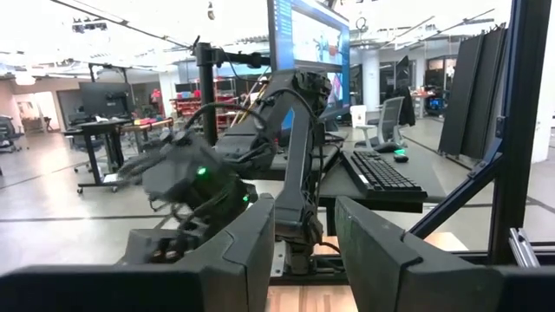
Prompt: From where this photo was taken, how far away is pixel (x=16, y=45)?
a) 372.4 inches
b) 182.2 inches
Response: b

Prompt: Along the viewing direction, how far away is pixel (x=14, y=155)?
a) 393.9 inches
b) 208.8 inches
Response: b

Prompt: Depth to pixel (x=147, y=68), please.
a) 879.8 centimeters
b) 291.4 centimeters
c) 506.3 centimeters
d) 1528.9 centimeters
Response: c

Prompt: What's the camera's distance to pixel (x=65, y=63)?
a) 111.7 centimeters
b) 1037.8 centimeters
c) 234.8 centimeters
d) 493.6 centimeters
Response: d

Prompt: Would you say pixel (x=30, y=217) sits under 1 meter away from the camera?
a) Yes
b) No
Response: b

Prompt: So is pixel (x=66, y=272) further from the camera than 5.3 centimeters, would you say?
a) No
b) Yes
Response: a

